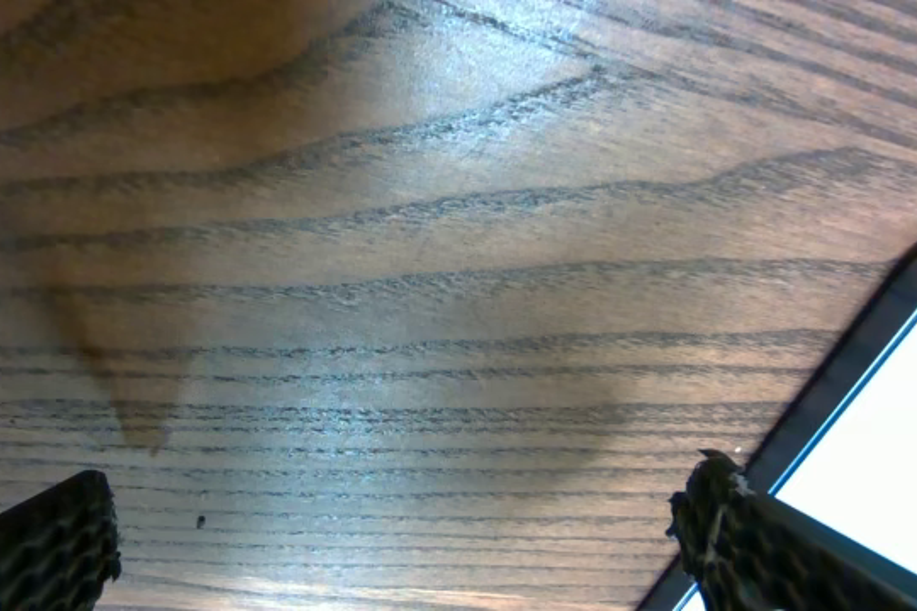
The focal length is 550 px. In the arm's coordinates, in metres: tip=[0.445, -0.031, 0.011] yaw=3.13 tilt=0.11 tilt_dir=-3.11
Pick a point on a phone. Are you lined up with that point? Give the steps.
Phone: at (836, 464)
Spot straight below the gripper: (369, 435)
Gap right in the image ≈ 0.106 m
Gap up in the image ≈ -0.014 m
Image right, in the arm's axes = (cos(yaw), sin(yaw)) = (cos(3.13), sin(3.13)) = (-1.000, 0.012)
Image up, in the arm's axes = (-sin(yaw), cos(yaw)) = (-0.012, -1.000)
Move = gap right * image right + gap up * image up = 0.106 * (-1.000, 0.012) + (-0.014) * (-0.012, -1.000) = (-0.106, 0.015) m
New position = tip + move = (0.445, -0.031) + (-0.106, 0.015) = (0.339, -0.016) m
Length of the move = sqrt((-0.106)^2 + 0.015^2) = 0.107 m
Lined up (within 0.02 m)? 0.107 >= 0.02, so no
